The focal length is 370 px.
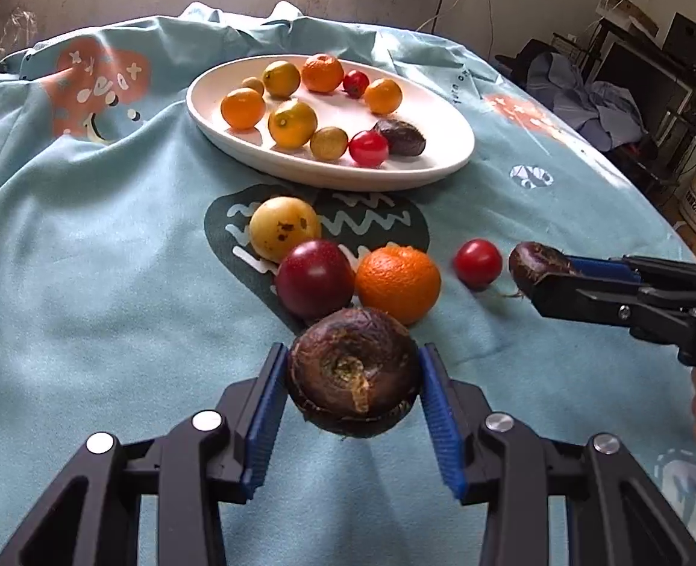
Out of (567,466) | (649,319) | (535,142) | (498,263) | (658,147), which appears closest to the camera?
(567,466)

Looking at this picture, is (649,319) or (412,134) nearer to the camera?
(649,319)

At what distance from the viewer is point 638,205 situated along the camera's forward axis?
1.280ft

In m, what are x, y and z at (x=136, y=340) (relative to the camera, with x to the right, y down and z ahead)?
(-0.102, 0.029, 0.157)

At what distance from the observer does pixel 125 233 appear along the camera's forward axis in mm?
189

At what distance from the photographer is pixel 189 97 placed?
0.810 ft

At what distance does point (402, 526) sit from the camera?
5.16 inches

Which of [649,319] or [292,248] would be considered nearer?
[649,319]

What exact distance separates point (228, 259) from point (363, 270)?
0.247 feet

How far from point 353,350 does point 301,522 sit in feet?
0.26

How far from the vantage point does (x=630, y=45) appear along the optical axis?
3.157 feet

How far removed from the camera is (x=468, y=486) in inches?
2.59

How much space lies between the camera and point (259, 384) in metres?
0.10

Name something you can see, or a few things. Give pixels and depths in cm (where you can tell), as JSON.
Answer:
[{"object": "light blue printed cloth", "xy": [51, 297], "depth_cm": 15.1}, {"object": "red tomato", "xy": [479, 263], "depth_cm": 21.7}, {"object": "white oval plate", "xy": [449, 158]}, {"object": "dark brown water chestnut", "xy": [354, 381]}, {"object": "yellow fruit", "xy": [284, 227], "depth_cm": 18.5}, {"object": "dark red fruit", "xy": [314, 279], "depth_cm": 17.1}]

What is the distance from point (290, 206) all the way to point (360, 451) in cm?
12.6

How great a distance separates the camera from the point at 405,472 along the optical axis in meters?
0.15

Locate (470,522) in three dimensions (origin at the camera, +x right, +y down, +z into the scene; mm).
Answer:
(54, 109, 135)

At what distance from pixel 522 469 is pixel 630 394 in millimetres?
207
